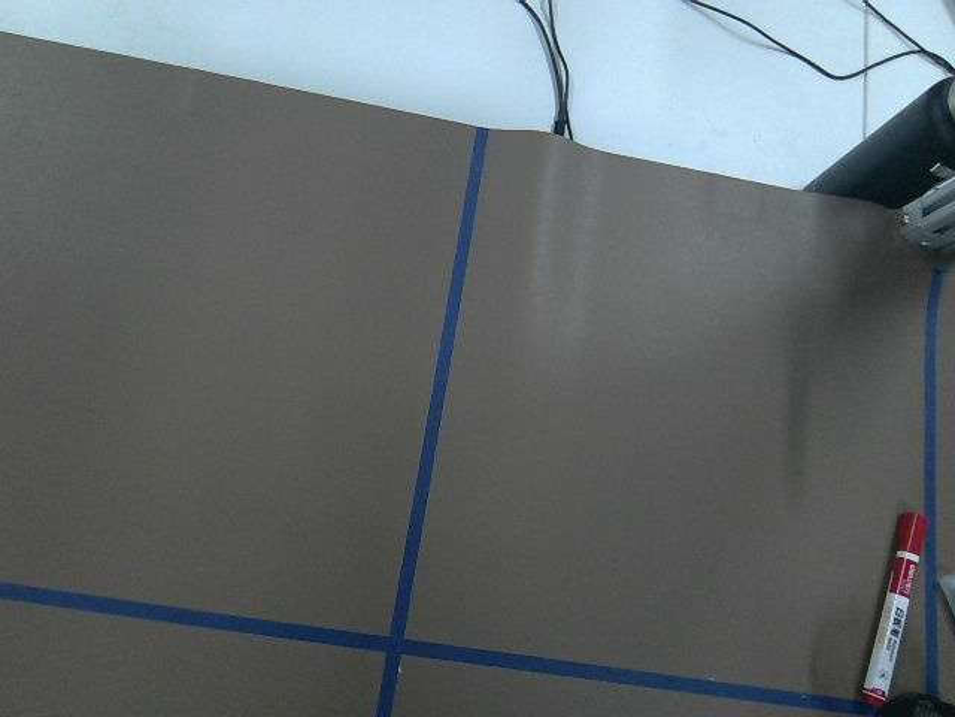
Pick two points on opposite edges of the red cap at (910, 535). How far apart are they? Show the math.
Actual size ≈ 3.1 cm
Opposite edges: (907, 552), (915, 512)
Size in the image = sqrt((915 - 907)^2 + (552 - 512)^2) = 41 px
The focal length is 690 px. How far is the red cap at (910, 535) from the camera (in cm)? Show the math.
Depth = focal length * actual size / size in the image = 690 * 3.1 / 41 = 52.2 cm
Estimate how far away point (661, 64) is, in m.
0.72
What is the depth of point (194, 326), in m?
0.51
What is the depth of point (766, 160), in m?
0.71
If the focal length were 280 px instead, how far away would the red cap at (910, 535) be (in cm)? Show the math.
Depth = focal length * actual size / size in the image = 280 * 3.1 / 41 = 21.2 cm
